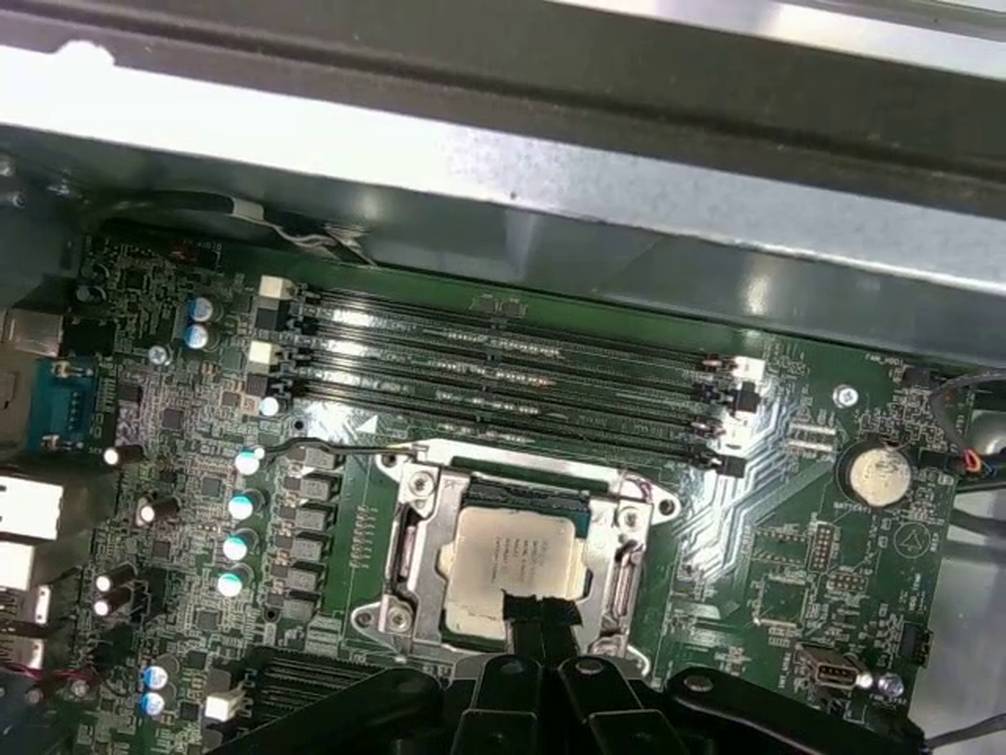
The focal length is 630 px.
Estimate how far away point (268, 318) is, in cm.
19.2
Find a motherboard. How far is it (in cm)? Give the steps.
Location: (354, 452)
Endpoints: (118, 490), (928, 611)
Span in the image = √((928 - 118)² + (611 - 490)²) = 819 px
True span ≈ 28.4 cm
Distance = focal length · true span / span in the image = 630 · 28.4 / 819 = 21.8 cm
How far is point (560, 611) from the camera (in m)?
0.151
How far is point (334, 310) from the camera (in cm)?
20.7
